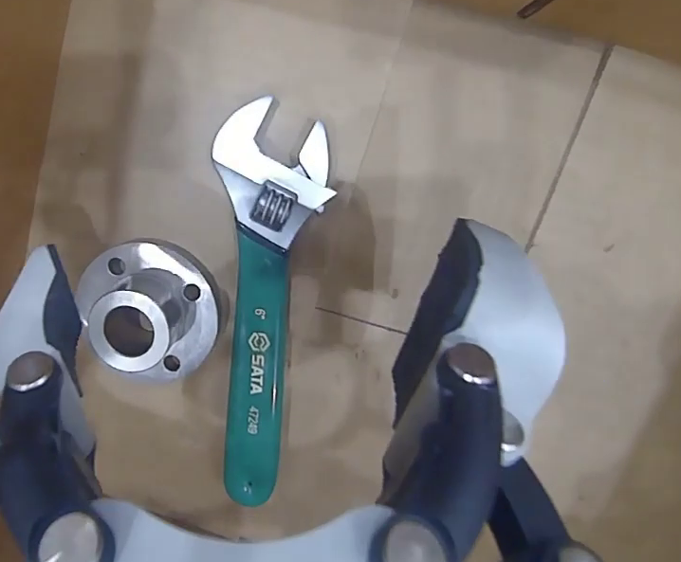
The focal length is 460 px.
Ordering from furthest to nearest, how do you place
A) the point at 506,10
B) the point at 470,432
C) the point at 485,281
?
the point at 506,10 → the point at 485,281 → the point at 470,432

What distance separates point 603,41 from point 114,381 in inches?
8.33

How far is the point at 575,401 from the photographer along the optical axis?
0.593ft

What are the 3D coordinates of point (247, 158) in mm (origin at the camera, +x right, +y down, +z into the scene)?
(-31, -40, 145)

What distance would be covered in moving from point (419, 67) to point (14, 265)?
16.5cm

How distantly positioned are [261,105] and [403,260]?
0.072 m

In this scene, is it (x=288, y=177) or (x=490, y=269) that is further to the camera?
(x=288, y=177)

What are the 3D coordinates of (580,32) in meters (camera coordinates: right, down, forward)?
(0.074, -0.076, 0.143)

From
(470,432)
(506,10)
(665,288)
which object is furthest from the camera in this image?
(665,288)

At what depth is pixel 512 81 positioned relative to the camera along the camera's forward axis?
0.150 meters

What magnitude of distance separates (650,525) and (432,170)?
16.4 centimetres

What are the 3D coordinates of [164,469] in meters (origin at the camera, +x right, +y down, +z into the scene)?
(-0.075, 0.080, 0.187)

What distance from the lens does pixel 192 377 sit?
17.6 centimetres

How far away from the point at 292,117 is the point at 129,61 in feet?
0.201

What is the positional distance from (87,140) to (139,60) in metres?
0.035

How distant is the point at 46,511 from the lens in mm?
59

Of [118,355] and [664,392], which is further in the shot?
[664,392]

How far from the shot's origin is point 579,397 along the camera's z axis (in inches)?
7.10

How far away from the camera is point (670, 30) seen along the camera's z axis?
0.127 m

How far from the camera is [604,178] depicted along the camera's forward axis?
0.159 meters

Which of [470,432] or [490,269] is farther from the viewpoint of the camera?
[490,269]

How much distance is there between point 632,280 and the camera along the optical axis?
16.9cm

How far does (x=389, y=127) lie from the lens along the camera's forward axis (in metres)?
0.152
